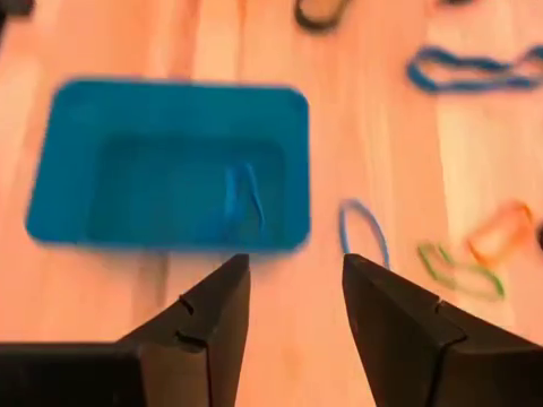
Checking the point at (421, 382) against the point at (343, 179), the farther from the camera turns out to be the point at (343, 179).
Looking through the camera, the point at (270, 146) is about 0.325 m away.
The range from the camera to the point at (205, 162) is 0.316 m.
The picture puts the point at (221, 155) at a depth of 0.319 m.
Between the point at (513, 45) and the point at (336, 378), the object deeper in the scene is the point at (513, 45).
